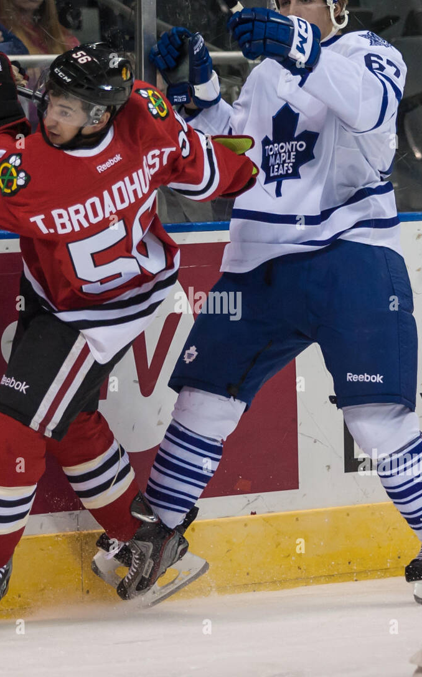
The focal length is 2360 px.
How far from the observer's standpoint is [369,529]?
22.1ft

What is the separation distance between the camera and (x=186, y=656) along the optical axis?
522 cm

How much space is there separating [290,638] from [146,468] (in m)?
0.94

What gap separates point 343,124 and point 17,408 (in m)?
0.97

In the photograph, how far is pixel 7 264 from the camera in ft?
19.5

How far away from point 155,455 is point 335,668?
1350mm

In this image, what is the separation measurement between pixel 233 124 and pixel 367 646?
1.40 meters

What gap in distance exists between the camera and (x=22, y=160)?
5.01m

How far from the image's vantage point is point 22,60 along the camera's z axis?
6.05 meters

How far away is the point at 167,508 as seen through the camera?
5.87 m

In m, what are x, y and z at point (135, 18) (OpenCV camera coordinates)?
(-0.20, -0.85, 6.31)

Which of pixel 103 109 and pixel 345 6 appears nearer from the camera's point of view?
pixel 103 109

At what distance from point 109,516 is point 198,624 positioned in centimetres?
35

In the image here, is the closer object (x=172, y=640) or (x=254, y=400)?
(x=172, y=640)

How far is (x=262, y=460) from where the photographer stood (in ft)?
21.5

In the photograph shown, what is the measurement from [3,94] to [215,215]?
1.48m

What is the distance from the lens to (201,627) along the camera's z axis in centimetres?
572

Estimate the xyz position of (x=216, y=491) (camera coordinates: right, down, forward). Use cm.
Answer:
(1, 42, 647)

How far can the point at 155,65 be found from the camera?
6061 millimetres

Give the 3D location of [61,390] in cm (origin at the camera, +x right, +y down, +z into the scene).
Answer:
(-33, 12, 529)
